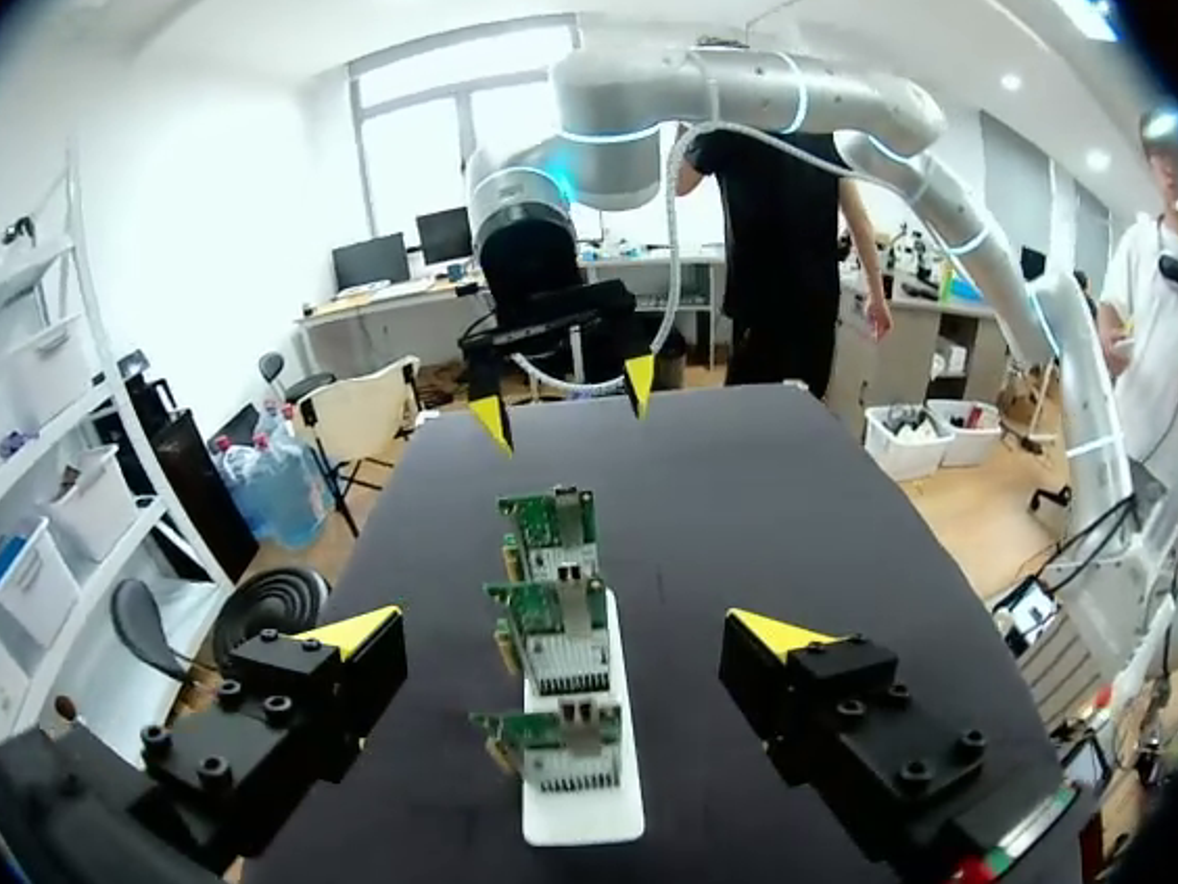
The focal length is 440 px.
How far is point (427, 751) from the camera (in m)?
0.270
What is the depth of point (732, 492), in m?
0.494
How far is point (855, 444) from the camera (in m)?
0.542
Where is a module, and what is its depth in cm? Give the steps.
Location: (552, 523)
Endpoints: (513, 538), (596, 529)
Size in the image = sqrt((596 - 513)**2 + (538 - 529)**2) = 83 px
Real size ~ 5.8 cm
Depth = focal length * real size / size in the image = 440 * 5.8 / 83 = 30.7 cm
